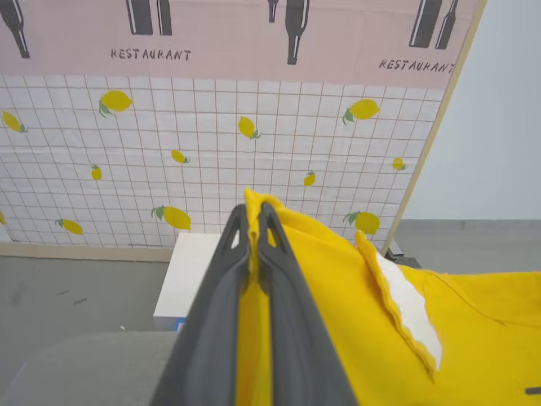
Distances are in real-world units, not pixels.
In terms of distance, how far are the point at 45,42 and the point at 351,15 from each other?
0.634 meters

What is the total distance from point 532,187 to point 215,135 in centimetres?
122.4

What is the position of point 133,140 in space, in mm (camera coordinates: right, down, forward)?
(-340, -157, 644)

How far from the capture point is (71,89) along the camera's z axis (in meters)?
0.559

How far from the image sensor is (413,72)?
24.65 inches

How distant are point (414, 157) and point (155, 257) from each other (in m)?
0.836

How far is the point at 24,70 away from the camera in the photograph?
52.2cm

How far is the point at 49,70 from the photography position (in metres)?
0.531

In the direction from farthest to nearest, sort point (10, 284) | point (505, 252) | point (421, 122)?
point (505, 252) → point (10, 284) → point (421, 122)

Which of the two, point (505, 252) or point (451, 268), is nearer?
point (451, 268)

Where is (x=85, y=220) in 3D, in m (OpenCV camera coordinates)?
(-0.557, 0.052, 0.775)

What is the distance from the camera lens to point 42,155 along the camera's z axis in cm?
64.1

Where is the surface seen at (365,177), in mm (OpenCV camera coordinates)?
(260, -72, 778)

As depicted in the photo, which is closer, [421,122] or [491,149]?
[421,122]

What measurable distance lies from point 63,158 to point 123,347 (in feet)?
1.776

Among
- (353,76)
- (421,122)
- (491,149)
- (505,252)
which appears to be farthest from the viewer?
(505,252)

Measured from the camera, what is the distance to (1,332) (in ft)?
2.167

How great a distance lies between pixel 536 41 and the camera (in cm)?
78.4

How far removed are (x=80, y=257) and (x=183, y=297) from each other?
47.2 centimetres

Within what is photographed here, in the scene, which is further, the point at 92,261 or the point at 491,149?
the point at 491,149

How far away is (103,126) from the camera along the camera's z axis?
617 millimetres

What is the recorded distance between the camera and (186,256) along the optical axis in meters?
0.775

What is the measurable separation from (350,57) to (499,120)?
2.150 ft
